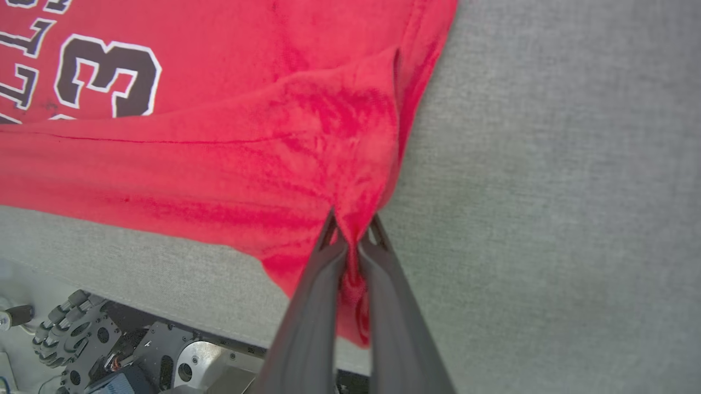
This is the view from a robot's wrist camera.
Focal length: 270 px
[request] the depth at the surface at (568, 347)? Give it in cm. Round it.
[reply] approximately 12 centimetres
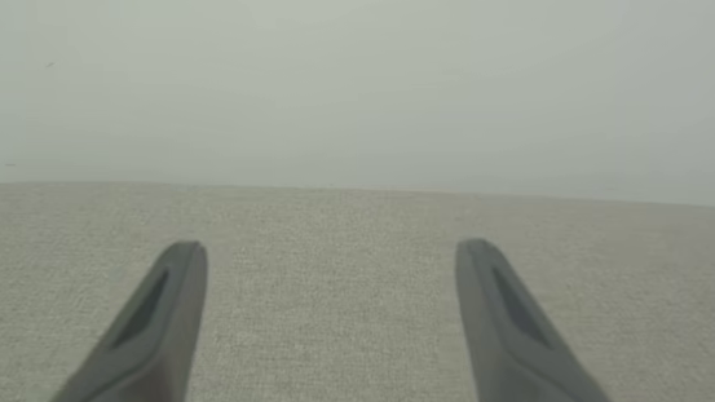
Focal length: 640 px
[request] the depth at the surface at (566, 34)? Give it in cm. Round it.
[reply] approximately 61 centimetres
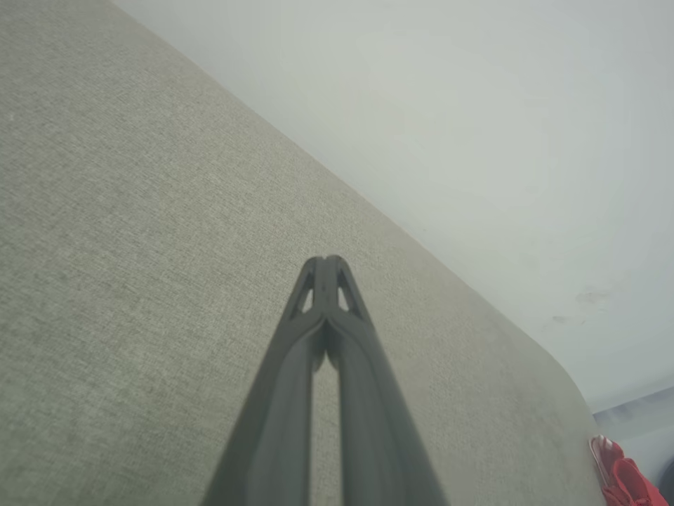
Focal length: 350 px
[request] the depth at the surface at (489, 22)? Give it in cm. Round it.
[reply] approximately 48 centimetres
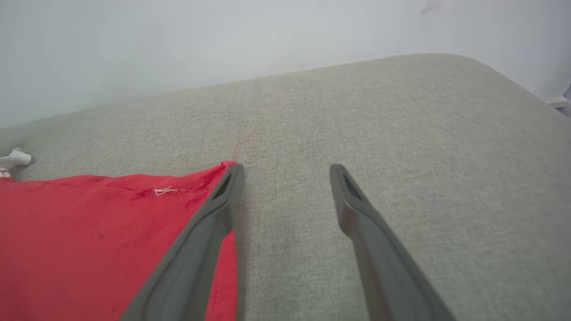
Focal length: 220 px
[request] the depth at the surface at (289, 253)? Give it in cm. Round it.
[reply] approximately 14 centimetres
